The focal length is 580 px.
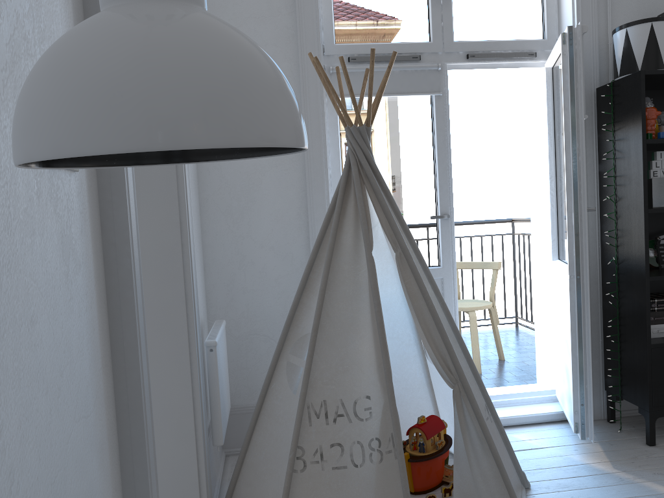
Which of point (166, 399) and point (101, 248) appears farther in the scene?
point (166, 399)

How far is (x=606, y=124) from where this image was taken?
8.89 ft

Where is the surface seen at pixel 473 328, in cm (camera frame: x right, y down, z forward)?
(94, 50, 385)

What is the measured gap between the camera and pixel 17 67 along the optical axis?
0.74 metres

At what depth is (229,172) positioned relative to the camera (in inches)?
107

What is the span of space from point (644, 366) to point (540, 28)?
5.76 ft

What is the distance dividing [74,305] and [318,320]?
43.9 inches

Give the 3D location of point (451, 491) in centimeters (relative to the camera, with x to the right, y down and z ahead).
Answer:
(47, 93, 225)

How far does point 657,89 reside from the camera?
287 cm

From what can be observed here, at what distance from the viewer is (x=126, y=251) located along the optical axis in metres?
1.07

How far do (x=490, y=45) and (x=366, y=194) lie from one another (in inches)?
52.6

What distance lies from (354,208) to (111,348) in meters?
1.16

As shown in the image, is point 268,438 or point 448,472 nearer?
point 268,438

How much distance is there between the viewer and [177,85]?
1.06ft

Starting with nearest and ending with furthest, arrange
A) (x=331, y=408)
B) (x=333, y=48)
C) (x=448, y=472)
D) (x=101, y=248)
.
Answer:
(x=101, y=248) < (x=331, y=408) < (x=448, y=472) < (x=333, y=48)

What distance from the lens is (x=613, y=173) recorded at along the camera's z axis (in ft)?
8.96

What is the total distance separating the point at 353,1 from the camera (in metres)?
2.87

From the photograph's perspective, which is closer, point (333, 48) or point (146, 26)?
point (146, 26)

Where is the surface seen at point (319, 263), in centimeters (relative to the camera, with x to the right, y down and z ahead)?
(-5, 4, 214)

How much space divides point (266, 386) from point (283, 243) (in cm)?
83

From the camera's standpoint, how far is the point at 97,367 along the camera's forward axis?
0.99m

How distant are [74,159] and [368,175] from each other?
165 centimetres

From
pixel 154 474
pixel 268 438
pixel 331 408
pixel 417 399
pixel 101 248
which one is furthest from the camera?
pixel 417 399
